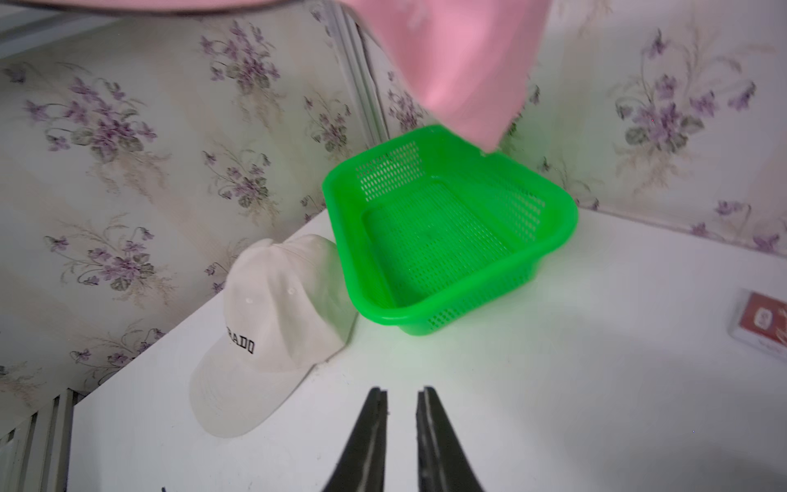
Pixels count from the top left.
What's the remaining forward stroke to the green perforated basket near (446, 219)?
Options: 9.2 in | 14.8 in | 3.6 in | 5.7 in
14.8 in
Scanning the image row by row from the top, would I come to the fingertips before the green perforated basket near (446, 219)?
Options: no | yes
no
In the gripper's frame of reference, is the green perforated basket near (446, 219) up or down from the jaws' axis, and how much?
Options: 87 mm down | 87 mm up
87 mm down
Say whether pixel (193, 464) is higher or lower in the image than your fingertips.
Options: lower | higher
lower
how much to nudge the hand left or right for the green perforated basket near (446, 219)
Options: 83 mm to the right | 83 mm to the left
83 mm to the right
